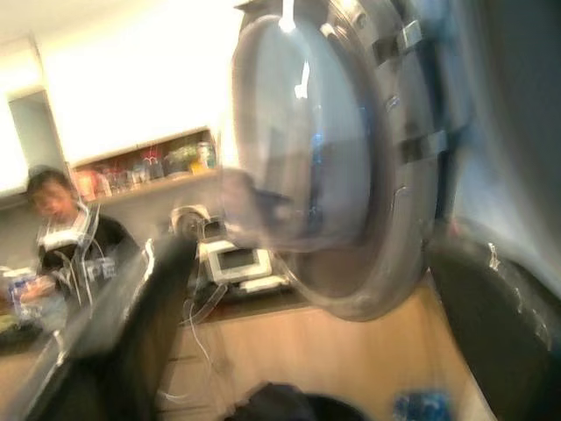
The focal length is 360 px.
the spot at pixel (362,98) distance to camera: 0.324 metres
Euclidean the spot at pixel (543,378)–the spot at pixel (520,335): 0.007 metres
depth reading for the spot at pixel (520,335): 0.067 metres
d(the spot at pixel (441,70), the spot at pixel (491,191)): 0.100 metres
